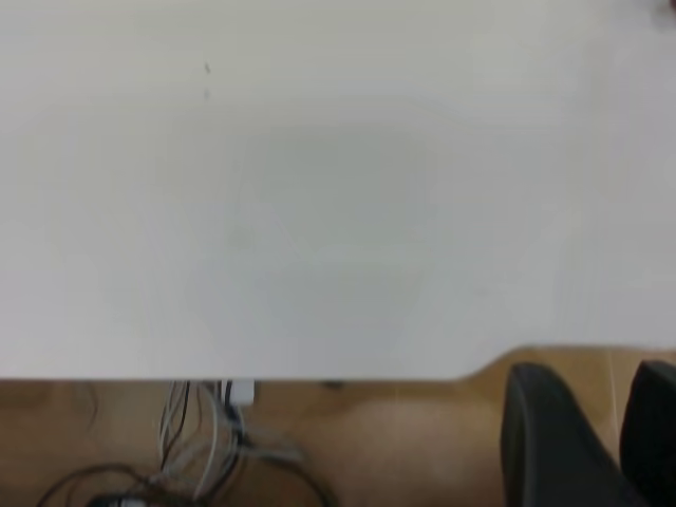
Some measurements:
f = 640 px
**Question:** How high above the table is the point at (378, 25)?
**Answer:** It's 0.0 inches up.

